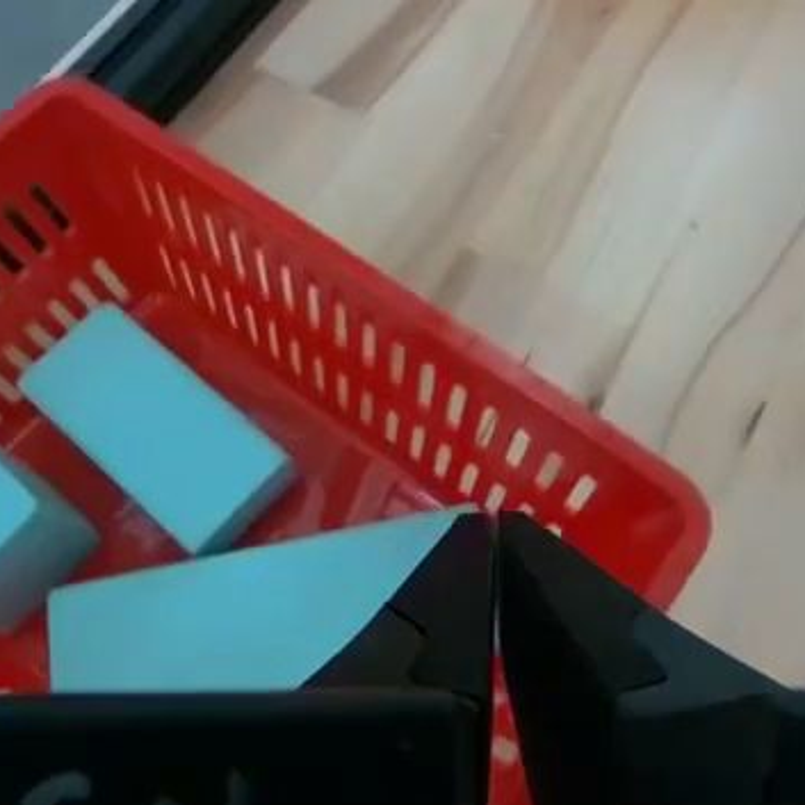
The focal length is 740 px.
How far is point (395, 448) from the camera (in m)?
0.17
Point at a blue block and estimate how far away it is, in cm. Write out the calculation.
Location: (174, 443)
Edge pixels: (112, 475), (202, 382)
Apparent span = √((202 − 112)² + (475 − 382)²) = 129 px
Real span ≈ 2.8 cm
Distance = focal length × real span / apparent span = 740 × 2.8 / 129 = 16.1 cm
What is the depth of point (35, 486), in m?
0.15
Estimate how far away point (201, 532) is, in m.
0.15
